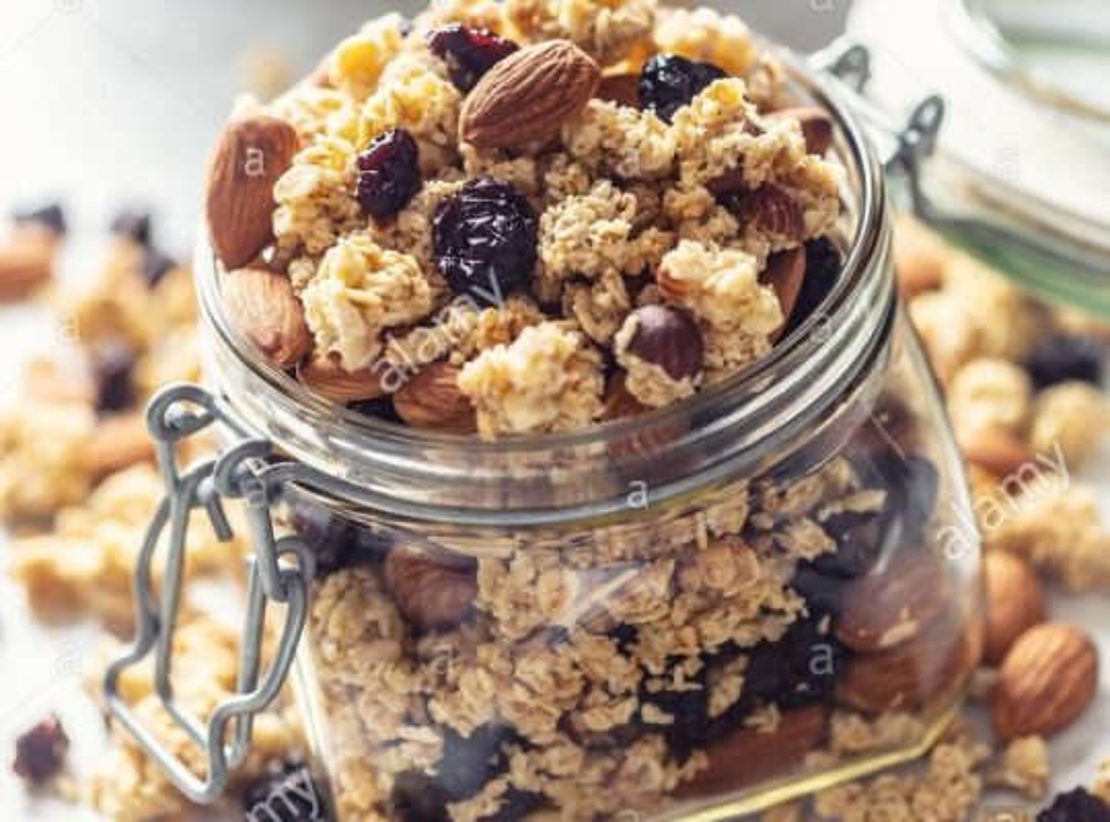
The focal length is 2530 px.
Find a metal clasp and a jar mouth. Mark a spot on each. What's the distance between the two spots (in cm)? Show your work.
Metal clasp: at (266, 586), depth ≈ 35.6 cm
Jar mouth: at (529, 459), depth ≈ 33.4 cm
Gap across the image ≈ 4.2 cm
Depth gap = 35.6 - 33.4 = 2.2 cm
Total distance = √(gap across the image² + depth gap²) = √(4.2² + 2.2²) = 4.7 cm
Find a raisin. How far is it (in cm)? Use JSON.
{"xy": [486, 239], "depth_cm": 33.6}
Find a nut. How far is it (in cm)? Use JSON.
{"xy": [245, 185], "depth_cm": 35.7}
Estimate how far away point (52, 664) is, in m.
0.433
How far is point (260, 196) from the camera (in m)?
0.358
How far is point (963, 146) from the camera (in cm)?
45.4
